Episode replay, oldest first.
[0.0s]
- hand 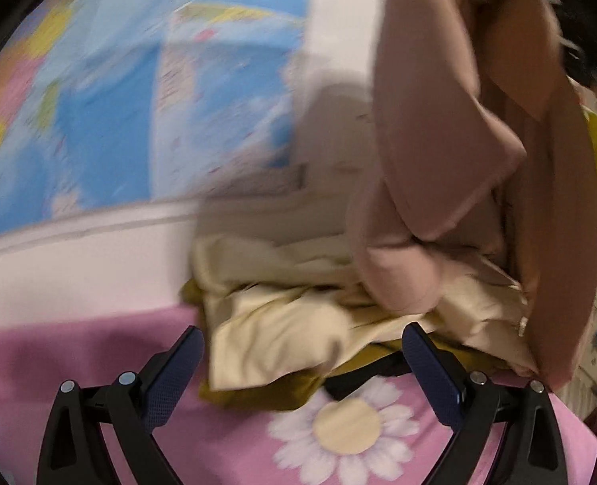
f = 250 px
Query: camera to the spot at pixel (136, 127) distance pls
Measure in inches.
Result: 4.9
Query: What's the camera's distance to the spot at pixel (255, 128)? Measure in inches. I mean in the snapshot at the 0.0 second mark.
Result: 6.7
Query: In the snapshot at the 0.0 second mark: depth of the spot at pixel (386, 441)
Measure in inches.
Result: 5.3
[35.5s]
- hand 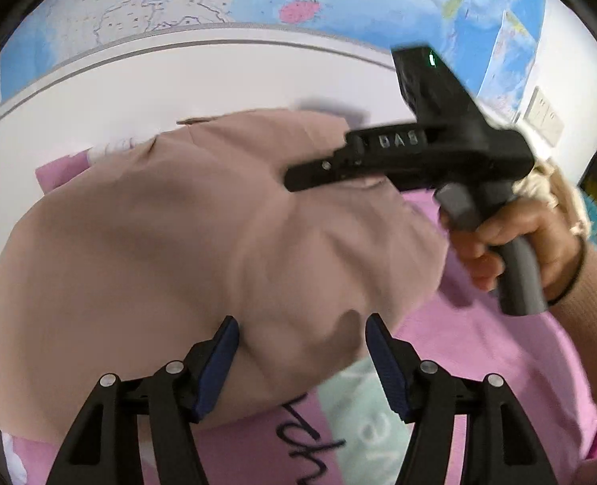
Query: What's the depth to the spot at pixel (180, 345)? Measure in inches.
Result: 4.1
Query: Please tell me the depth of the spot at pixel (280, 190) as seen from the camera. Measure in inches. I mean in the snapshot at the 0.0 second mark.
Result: 8.2
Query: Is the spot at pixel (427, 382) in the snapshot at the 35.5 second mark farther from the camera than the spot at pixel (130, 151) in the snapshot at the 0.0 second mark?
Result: No
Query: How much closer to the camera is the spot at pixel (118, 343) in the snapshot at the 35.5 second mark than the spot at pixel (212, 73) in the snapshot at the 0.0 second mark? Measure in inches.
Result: 1.4
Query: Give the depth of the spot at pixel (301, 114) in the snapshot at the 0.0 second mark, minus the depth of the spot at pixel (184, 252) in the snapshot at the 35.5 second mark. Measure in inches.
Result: 2.3
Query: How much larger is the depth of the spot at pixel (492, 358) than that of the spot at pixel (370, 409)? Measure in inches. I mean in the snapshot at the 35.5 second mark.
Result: 1.2
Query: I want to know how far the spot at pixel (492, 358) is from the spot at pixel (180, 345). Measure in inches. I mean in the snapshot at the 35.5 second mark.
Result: 9.0
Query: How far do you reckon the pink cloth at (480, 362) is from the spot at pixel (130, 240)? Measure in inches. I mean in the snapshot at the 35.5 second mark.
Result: 10.5
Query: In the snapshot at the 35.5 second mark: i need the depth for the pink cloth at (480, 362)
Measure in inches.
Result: 5.4
